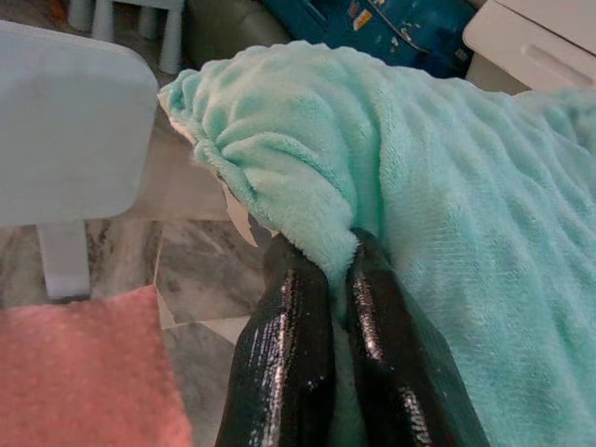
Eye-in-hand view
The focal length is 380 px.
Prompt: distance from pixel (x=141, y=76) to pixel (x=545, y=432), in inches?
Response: Roughly 14.2 inches in a straight line.

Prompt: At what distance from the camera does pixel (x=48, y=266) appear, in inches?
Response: Depth: 16.6 inches.

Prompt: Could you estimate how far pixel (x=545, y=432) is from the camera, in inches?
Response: About 3.3 inches.

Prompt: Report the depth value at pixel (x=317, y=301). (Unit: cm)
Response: Depth: 7.0 centimetres.

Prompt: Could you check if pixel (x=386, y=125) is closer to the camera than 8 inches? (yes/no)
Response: Yes.

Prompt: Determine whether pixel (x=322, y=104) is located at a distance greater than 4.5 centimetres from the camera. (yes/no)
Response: Yes.

